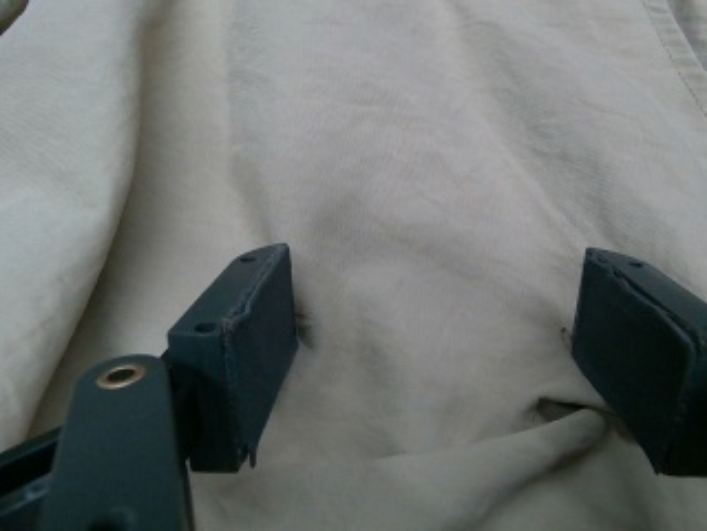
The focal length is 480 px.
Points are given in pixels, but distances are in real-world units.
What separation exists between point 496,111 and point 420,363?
7.4 cm

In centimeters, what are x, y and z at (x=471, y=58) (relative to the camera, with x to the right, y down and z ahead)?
(3.6, -6.3, 14.3)

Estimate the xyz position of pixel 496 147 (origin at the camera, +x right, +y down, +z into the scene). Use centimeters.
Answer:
(3.6, -3.0, 11.9)

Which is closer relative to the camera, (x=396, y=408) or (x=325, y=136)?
(x=396, y=408)

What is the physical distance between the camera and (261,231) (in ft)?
0.354

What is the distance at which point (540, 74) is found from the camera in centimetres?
12.9

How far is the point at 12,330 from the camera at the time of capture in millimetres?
92

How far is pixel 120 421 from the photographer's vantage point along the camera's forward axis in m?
0.057

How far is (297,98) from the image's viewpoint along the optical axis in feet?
0.431

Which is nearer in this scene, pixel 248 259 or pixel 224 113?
pixel 248 259

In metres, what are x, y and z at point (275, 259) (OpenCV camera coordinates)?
(-0.014, -0.001, 0.089)

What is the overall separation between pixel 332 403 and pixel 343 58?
0.325ft

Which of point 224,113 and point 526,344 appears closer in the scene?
point 526,344

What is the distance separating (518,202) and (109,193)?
0.089 meters

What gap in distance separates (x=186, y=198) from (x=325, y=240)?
35 mm

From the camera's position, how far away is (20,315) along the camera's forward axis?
94 millimetres

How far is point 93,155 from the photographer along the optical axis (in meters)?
0.108

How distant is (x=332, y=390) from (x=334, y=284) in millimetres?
22

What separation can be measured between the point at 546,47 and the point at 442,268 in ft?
0.276

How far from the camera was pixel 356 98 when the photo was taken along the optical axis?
13.1 centimetres

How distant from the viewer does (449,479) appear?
8.2cm
